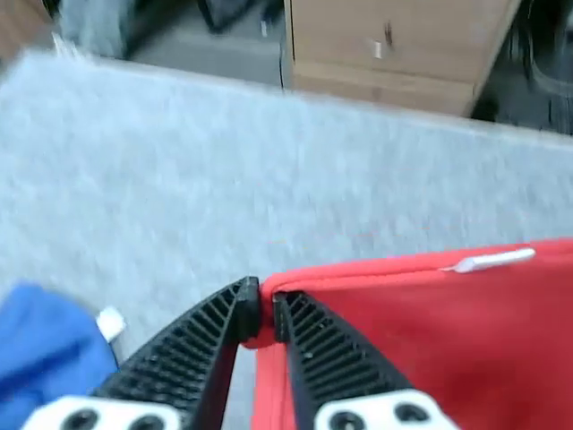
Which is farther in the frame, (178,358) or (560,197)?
(560,197)

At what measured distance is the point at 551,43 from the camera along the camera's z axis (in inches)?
52.56

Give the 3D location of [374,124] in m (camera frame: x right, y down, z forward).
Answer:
(0.082, -0.073, 0.343)

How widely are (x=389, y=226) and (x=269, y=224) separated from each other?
0.288 feet

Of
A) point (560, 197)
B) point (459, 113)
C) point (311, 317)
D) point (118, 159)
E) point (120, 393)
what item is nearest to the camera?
point (120, 393)

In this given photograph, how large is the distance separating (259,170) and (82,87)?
0.666 feet

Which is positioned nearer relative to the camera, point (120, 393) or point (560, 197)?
point (120, 393)

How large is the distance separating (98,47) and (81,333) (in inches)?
59.03

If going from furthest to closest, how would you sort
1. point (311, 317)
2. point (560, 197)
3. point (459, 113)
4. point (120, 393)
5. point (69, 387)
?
point (459, 113), point (560, 197), point (69, 387), point (311, 317), point (120, 393)

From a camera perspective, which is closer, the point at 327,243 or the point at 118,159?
the point at 327,243

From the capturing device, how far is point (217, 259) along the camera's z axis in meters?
0.292

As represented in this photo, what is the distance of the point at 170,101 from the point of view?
37.5cm

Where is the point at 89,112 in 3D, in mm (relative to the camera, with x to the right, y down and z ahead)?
(-172, -91, 376)

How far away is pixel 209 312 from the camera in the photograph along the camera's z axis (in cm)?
11.3

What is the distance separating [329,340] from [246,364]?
17.3cm

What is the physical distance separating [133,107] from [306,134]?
0.162m

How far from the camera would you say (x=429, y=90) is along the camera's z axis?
1.140m

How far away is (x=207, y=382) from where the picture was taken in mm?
86

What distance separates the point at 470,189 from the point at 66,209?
311mm

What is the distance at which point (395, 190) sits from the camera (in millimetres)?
309

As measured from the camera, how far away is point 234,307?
0.378 feet

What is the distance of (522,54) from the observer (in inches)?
52.81

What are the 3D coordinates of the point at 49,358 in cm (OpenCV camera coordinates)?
(-14.0, 9.1, 25.2)
